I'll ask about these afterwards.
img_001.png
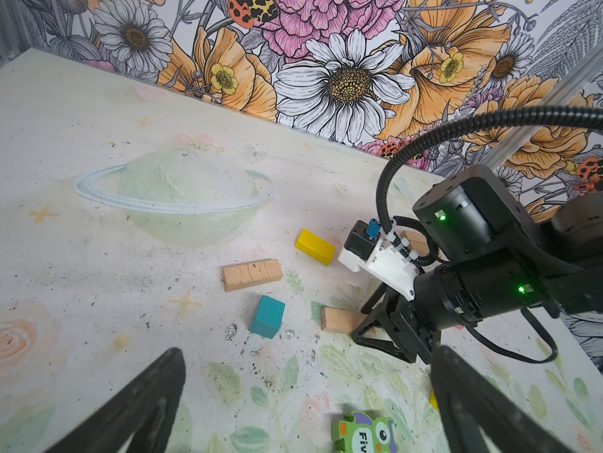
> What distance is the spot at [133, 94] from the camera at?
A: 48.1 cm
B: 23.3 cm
A: 48.1 cm
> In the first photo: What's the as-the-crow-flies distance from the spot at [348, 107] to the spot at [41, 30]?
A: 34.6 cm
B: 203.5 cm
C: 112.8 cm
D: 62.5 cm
D: 62.5 cm
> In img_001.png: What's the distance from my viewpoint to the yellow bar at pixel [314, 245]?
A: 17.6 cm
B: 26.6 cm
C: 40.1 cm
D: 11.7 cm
C: 40.1 cm
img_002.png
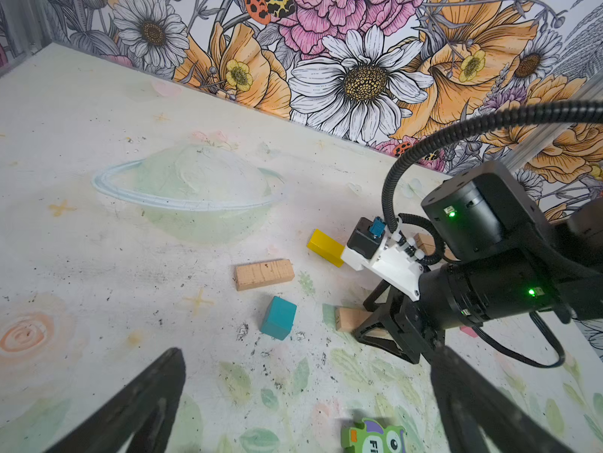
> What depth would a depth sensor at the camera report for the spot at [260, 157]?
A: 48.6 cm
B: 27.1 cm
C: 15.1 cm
A: 48.6 cm
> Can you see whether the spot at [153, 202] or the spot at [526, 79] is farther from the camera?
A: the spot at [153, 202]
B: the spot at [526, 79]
B: the spot at [526, 79]
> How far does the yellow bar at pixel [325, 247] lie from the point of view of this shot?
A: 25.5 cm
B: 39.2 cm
B: 39.2 cm
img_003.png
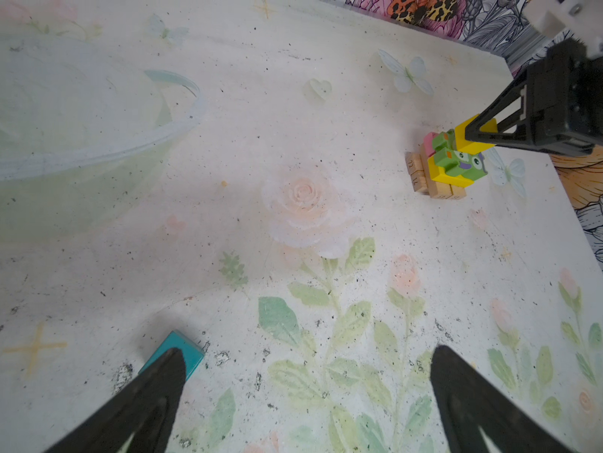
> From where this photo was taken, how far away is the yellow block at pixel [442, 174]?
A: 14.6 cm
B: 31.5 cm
B: 31.5 cm
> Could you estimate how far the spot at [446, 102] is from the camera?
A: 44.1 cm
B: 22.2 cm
A: 44.1 cm
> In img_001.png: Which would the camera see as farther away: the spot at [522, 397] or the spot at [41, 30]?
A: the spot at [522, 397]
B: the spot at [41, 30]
B: the spot at [41, 30]
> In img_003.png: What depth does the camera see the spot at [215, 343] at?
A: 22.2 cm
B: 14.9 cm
A: 22.2 cm
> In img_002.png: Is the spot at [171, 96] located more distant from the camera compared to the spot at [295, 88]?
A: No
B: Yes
A: No
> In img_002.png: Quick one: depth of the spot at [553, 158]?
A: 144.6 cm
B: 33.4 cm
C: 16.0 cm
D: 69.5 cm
D: 69.5 cm
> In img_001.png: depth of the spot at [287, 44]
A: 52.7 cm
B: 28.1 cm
A: 52.7 cm
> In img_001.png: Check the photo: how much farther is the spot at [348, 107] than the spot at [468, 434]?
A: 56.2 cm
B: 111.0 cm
A: 56.2 cm
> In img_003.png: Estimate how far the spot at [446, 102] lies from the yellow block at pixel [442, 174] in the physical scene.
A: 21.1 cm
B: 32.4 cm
A: 21.1 cm
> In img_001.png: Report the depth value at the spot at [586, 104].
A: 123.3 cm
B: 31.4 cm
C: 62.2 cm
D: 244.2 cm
C: 62.2 cm
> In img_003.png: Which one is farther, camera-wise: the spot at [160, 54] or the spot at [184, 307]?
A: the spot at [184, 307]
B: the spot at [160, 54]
B: the spot at [160, 54]
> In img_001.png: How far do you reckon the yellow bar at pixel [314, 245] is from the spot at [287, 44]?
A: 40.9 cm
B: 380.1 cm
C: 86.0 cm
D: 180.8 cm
A: 40.9 cm
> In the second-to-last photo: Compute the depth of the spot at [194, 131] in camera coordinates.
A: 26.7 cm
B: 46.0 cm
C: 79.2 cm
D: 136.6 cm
B: 46.0 cm
